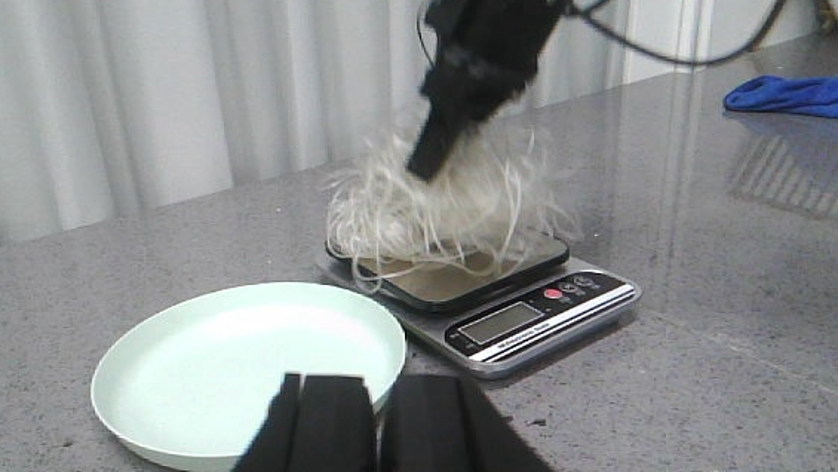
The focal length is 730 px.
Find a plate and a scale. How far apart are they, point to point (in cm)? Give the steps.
Plate: at (241, 370), depth ≈ 45.2 cm
Scale: at (500, 310), depth ≈ 46.0 cm
Difference in the image plane ≈ 16.7 cm
Depth difference = 46.0 - 45.2 = 0.8 cm
Straight-line distance = √(difference in the image plane² + depth difference²) = √(16.7² + 0.8²) = 16.7 cm
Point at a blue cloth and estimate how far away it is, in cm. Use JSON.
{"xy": [797, 91], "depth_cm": 91.2}
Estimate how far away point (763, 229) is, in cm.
60.5
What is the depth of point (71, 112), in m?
0.69
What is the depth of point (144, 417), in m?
0.41
